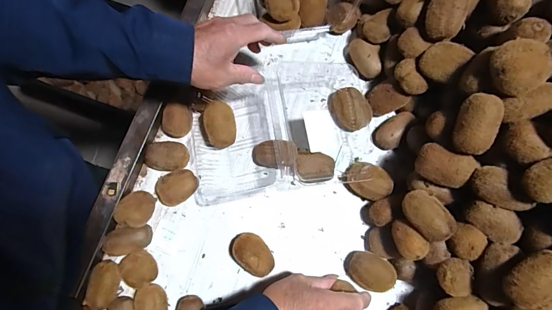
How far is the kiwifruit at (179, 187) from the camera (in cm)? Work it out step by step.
Endpoints: (157, 197), (197, 177)
True size ≈ 6.4 cm
Size in pixels = √((197 - 157)² + (197 - 177)²) = 45 px
Focal length ≈ 340 px
Depth = focal length × true size / size in pixels = 340 × 6.4 / 45 = 48.4 cm
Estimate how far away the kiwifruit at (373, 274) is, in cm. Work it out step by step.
Endpoints: (345, 258), (394, 284)
True size ≈ 7.7 cm
Size in pixels = √((394 - 345)² + (284 - 258)²) = 55 px
Depth = focal length × true size / size in pixels = 340 × 7.7 / 55 = 47.6 cm
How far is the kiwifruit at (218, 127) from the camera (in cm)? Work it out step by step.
Endpoints: (218, 100), (218, 148)
True size ≈ 7.2 cm
Size in pixels = 148 - 100 = 48 px
Depth = focal length × true size / size in pixels = 340 × 7.2 / 48 = 51.0 cm
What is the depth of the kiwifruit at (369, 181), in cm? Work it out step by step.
Endpoints: (345, 183), (393, 183)
True size ≈ 7.1 cm
Size in pixels = 393 - 345 = 48 px
Depth = focal length × true size / size in pixels = 340 × 7.1 / 48 = 50.3 cm
